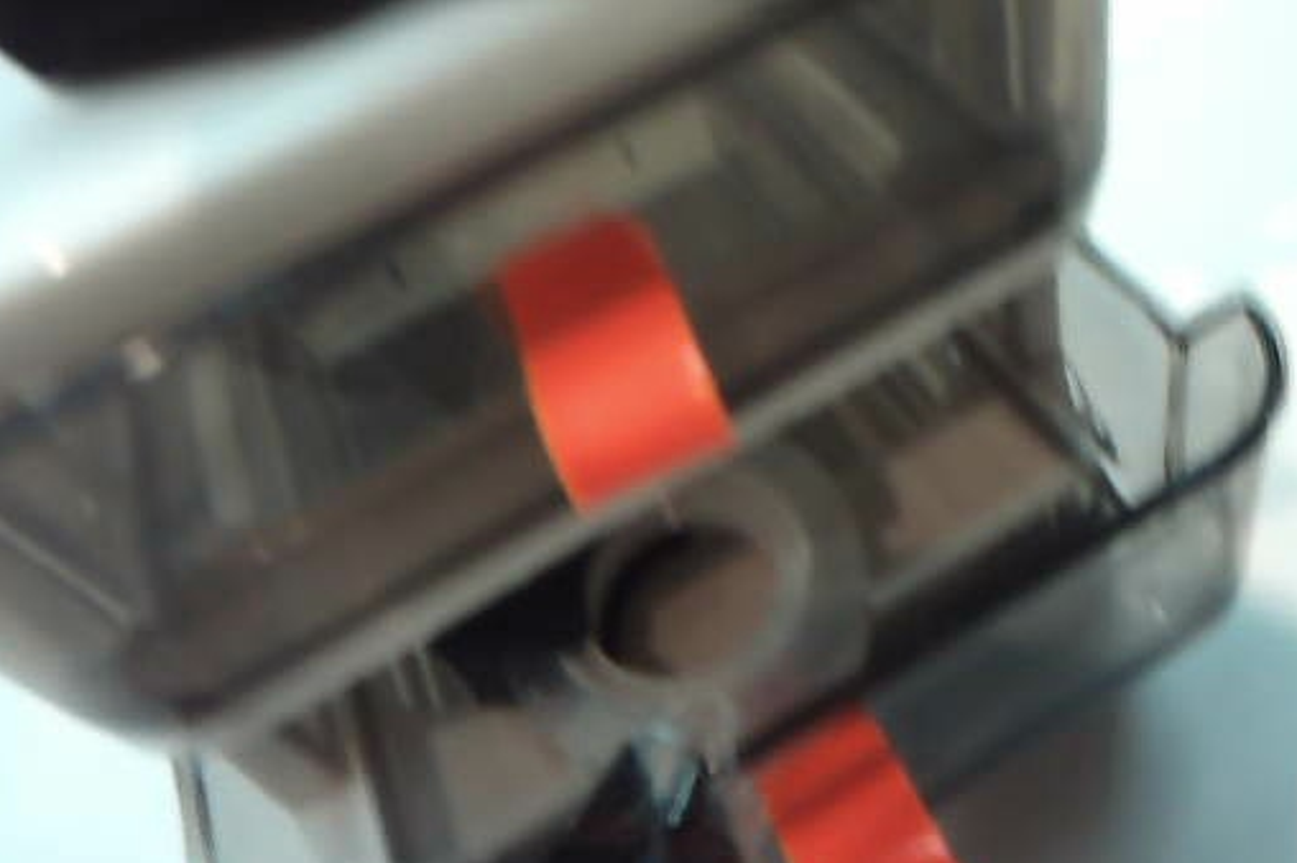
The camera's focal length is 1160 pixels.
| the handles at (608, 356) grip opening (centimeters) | 1.6 |
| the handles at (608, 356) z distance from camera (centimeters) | 10.8 |
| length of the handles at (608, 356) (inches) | 1.0 |
